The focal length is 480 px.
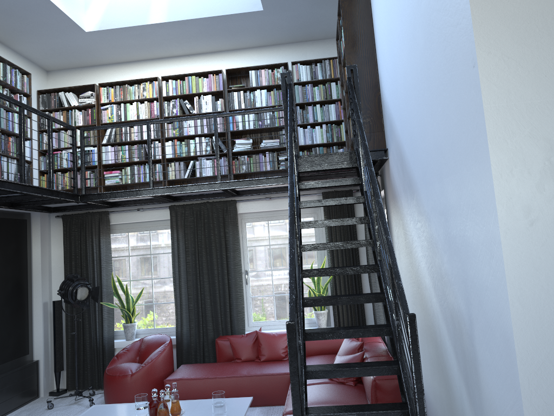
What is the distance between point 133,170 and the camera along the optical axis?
256 inches

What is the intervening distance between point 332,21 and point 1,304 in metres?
5.41

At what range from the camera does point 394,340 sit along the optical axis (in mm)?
2883

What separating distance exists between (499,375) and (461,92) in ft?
3.88

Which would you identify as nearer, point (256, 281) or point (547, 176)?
point (547, 176)

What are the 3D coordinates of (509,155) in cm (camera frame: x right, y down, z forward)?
(88, -13, 181)

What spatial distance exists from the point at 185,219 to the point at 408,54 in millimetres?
4181

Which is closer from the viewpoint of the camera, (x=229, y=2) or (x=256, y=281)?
(x=229, y=2)

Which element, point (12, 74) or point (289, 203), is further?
point (12, 74)

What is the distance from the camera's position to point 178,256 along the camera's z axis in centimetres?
646

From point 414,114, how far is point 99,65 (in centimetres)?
538

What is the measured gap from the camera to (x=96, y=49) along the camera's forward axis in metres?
6.45

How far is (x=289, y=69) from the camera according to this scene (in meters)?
6.64

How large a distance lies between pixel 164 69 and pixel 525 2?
5748 millimetres

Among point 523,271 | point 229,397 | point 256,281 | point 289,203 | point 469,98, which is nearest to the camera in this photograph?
point 523,271

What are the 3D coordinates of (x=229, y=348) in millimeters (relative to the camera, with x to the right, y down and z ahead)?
(-588, 1982, 5952)

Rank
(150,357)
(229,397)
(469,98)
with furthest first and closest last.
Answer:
1. (150,357)
2. (229,397)
3. (469,98)

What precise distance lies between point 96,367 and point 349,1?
217 inches

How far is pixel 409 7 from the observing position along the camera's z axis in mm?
2962

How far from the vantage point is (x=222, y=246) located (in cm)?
640

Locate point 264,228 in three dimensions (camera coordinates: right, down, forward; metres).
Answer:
(-0.18, 0.56, 6.65)

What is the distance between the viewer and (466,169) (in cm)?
212

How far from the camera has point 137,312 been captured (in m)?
6.70
